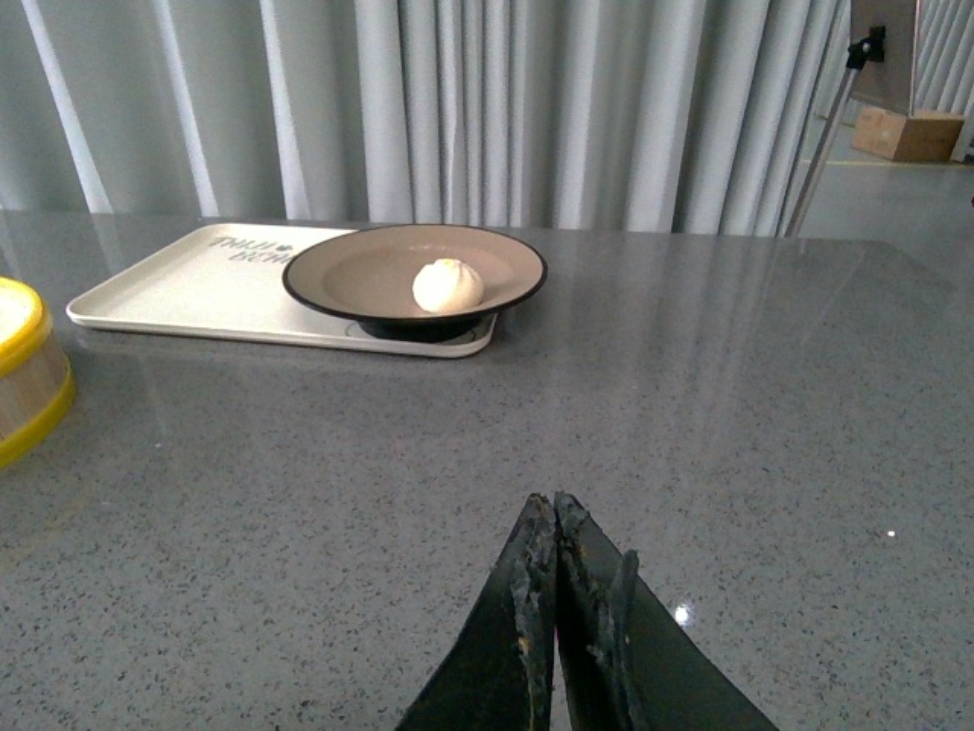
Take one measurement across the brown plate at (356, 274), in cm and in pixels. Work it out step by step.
Real size ≈ 20.9 cm
Edge pixels: (283, 282), (542, 282)
Apparent size = 542 - 283 = 259 px
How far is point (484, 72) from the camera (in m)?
0.696
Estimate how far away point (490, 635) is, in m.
0.067
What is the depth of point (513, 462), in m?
0.376
